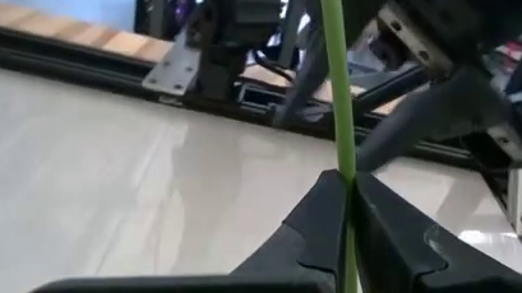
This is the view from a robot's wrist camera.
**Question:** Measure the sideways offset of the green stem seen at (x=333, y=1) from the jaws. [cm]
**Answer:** 0.5 cm to the left.

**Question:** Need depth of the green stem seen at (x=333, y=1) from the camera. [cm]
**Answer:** 9.6 cm.

